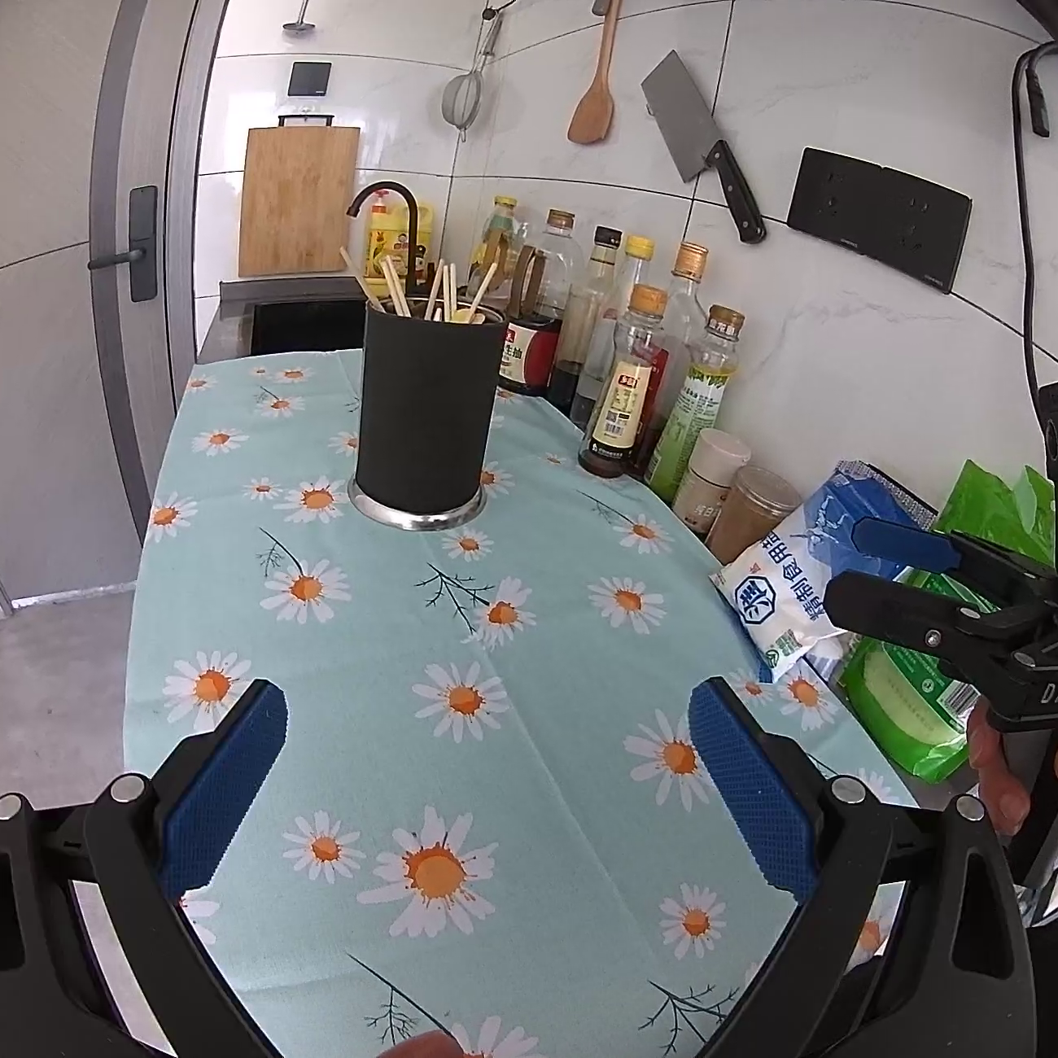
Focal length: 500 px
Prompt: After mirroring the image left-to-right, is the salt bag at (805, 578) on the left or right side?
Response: left

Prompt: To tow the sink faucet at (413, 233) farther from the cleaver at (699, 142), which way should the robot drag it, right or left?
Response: left

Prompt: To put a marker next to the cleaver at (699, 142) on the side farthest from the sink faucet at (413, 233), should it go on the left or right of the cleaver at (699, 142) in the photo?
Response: right

